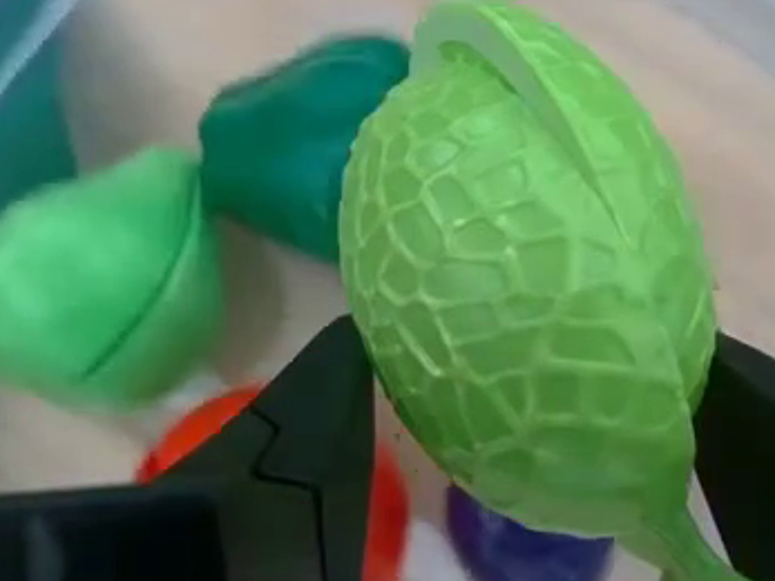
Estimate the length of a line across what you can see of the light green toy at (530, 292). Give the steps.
Actual size ≈ 7.1 cm
Edge pixels: (472, 0), (579, 535)
Size in the image = √((579 − 472)² + (535 − 0)²) = 546 px
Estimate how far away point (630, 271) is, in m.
0.081
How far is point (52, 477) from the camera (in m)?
0.176
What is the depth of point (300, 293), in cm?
18.2
